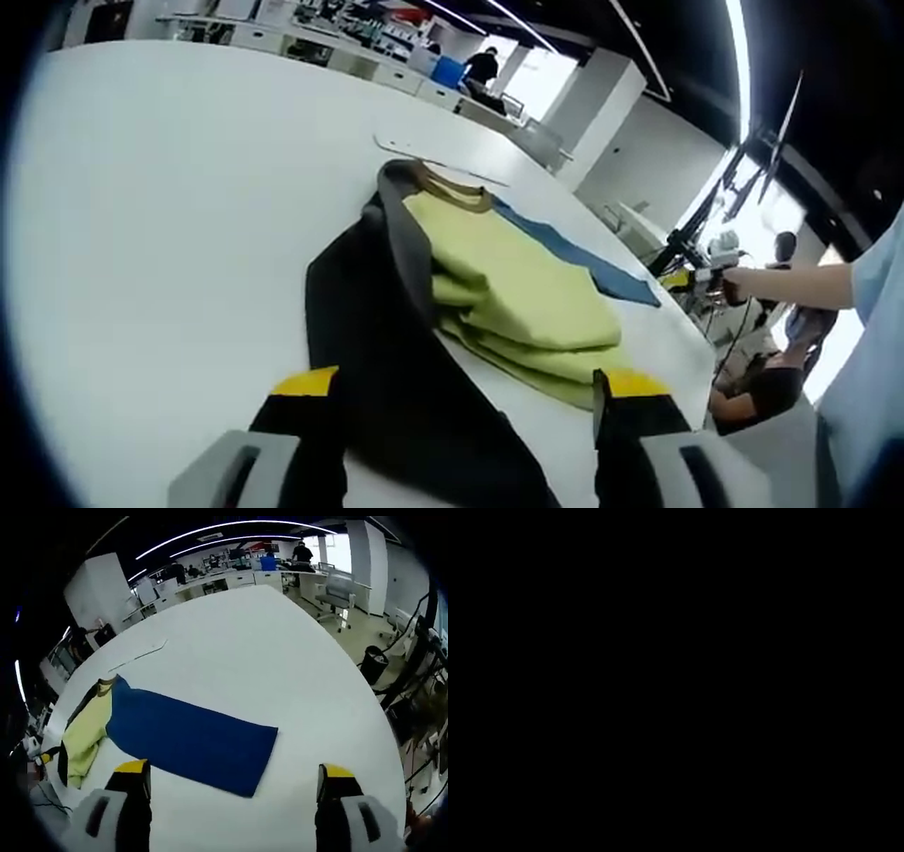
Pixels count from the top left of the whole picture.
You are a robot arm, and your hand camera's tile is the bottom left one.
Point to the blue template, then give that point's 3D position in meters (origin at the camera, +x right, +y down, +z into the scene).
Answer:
(189, 739), at (-0.057, 0.058, 0.185)

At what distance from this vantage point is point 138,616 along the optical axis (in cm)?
217.1

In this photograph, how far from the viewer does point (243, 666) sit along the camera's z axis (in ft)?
0.832

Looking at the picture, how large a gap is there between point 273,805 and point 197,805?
8.4cm

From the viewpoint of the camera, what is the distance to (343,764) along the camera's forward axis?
119mm

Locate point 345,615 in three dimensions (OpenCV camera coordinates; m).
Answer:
(1.881, -1.351, 1.642)

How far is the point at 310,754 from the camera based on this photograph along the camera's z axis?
140mm

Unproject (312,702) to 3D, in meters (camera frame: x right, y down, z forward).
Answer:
(0.109, 0.009, 0.180)

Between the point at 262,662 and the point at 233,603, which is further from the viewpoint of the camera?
the point at 233,603

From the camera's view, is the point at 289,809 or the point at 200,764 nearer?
the point at 289,809

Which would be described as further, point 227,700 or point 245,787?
point 227,700

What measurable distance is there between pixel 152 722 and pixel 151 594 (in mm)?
2446

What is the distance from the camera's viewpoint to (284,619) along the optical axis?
34.3 cm

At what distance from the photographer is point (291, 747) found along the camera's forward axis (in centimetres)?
15.2

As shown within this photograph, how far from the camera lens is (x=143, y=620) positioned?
826 mm

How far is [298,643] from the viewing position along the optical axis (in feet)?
0.864

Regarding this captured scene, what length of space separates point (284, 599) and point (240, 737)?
1.828 feet

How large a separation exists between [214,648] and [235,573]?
250.4 centimetres
